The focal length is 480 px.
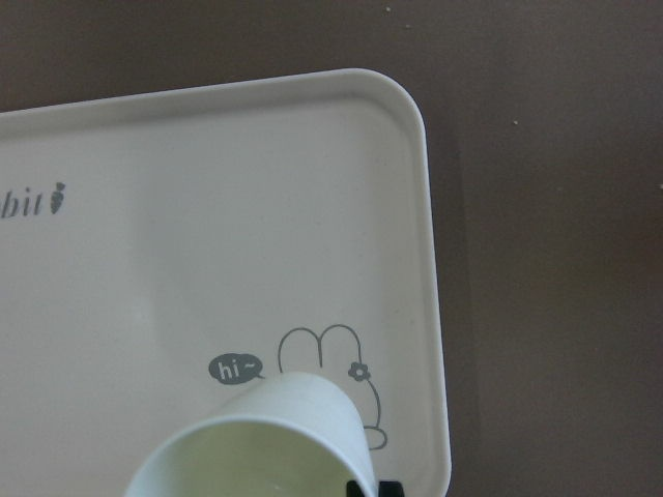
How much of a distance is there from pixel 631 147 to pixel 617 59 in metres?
0.042

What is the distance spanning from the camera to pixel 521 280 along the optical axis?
230 mm

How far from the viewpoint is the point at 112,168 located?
0.834ft

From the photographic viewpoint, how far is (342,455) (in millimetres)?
178

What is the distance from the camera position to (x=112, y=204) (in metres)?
0.255

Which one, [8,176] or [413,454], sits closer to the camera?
[413,454]

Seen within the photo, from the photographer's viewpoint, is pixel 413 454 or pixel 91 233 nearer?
pixel 413 454

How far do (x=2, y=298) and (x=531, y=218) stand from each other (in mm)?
283

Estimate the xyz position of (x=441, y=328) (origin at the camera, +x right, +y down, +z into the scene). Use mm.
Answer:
(53, 40, 235)

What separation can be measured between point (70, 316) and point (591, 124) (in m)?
0.281

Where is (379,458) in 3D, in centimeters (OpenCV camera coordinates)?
(2.3, 10.5, 23.8)

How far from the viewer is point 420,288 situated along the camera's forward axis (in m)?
0.235

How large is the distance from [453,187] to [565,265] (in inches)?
2.53

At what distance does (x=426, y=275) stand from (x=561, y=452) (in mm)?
107

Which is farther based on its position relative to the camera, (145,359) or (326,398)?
(145,359)

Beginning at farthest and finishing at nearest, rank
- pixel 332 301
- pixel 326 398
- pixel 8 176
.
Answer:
pixel 8 176
pixel 332 301
pixel 326 398

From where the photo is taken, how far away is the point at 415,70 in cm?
23.5

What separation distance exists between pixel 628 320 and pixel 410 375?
105 millimetres

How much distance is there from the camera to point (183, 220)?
0.819ft

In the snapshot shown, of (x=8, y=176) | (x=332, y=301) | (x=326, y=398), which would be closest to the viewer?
(x=326, y=398)

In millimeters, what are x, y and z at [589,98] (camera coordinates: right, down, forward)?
(121, -70, 225)

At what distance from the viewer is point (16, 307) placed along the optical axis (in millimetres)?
263

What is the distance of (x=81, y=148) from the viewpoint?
25.6cm
